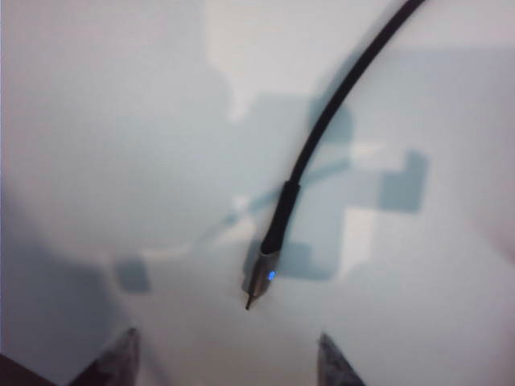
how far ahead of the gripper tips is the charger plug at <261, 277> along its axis 3.9 centimetres
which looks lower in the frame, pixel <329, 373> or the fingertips pixel <329, 373>
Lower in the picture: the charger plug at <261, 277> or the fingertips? the fingertips
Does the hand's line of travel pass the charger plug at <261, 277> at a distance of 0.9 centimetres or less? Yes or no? no
